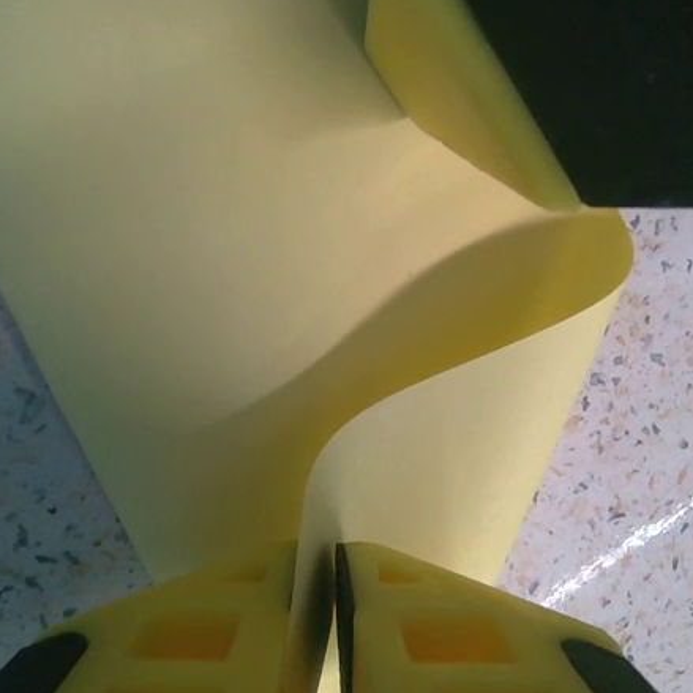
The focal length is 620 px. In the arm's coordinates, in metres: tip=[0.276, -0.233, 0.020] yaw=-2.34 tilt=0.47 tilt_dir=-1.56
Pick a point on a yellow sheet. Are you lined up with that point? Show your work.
Yellow sheet: at (240, 262)
Spot straight below the gripper: (323, 570)
Gap right in the picture ≈ -0.011 m
Gap up in the picture ≈ 0.047 m
Picture right, in the arm's axes = (cos(yaw), sin(yaw)) = (cos(-2.34), sin(-2.34)) = (-0.696, -0.718)
Picture up, in the arm's axes = (-sin(yaw), cos(yaw)) = (0.718, -0.696)
Move = gap right × picture right + gap up × picture up = -0.011 × (-0.696, -0.718) + 0.047 × (0.718, -0.696) = (0.041, -0.025) m
New position = tip + move = (0.276, -0.233) + (0.041, -0.025) = (0.317, -0.258) m
Length of the move = √(0.041² + (-0.025)²) = 0.048 m
Lined up (within 0.02 m)? 0.048 ≥ 0.02, so no
